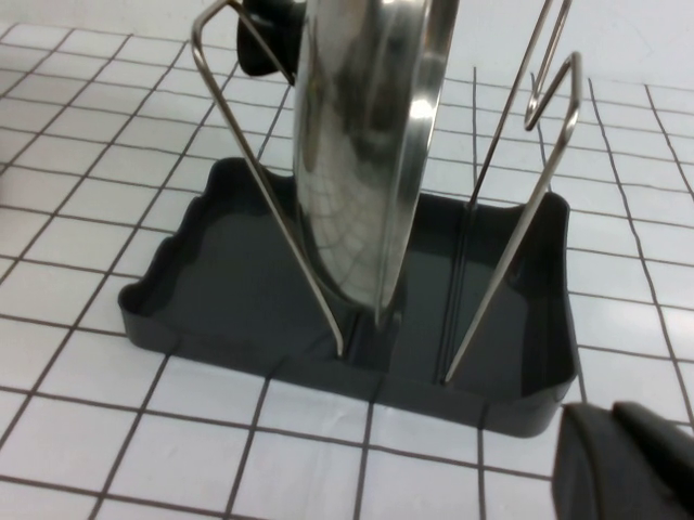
the pot lid near (363, 152) distance from viewpoint: 0.191 m
the black knob near (266, 37) camera depth: 0.254 m
camera proximity the rack near (240, 286) vs the point at (62, 165): the rack near (240, 286)
the point at (679, 405) depth estimate: 0.317 m
the point at (145, 379) range from camera: 0.301 m
deeper of the point at (95, 372) and the point at (92, 44): the point at (92, 44)
the point at (529, 488)-the point at (608, 341) closer to camera: the point at (529, 488)
